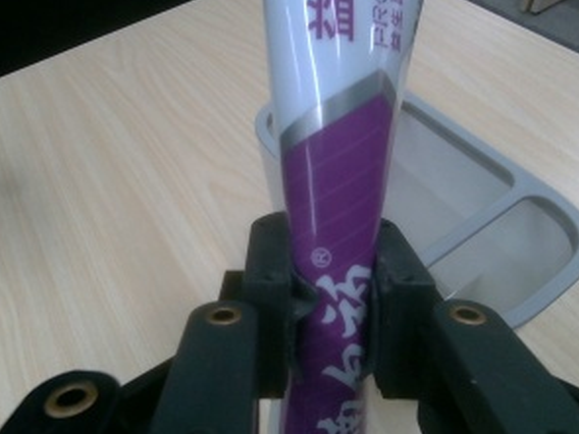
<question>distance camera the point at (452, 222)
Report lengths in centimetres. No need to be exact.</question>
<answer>From the viewpoint of this photo, the point at (452, 222) is 23 centimeters away.</answer>
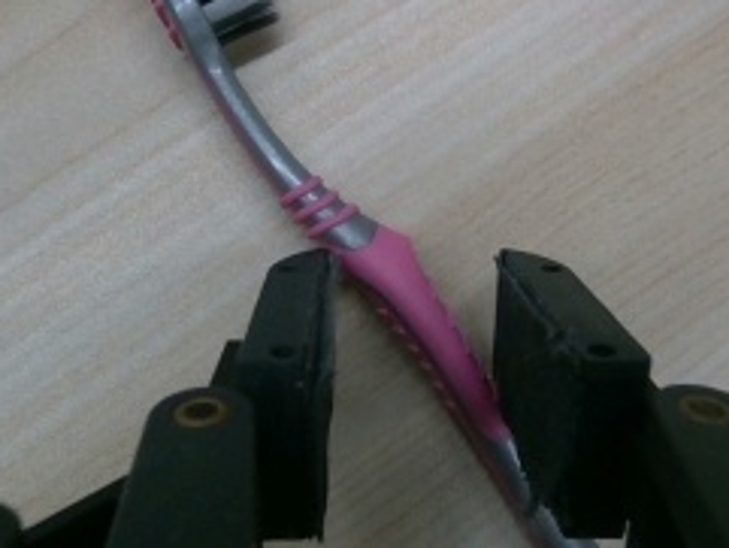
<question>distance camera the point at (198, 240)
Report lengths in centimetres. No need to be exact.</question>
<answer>From the viewpoint of this photo, the point at (198, 240) is 11 centimeters away.</answer>
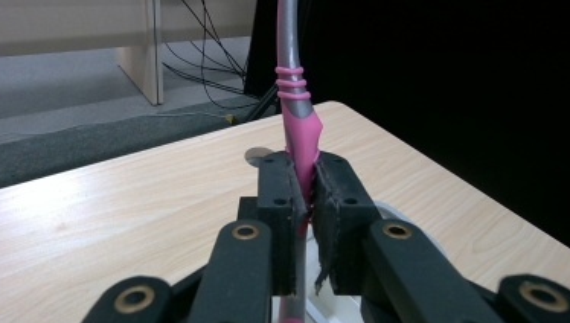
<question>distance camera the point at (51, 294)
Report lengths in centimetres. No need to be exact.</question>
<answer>From the viewpoint of this photo, the point at (51, 294) is 27 centimeters away.</answer>
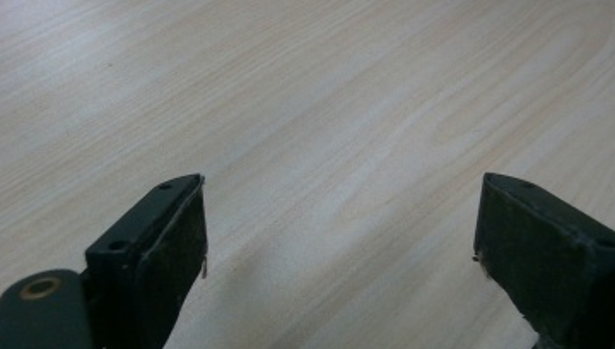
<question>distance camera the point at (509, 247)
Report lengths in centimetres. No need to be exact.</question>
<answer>From the viewpoint of this photo, the point at (509, 247) is 8 centimeters away.</answer>
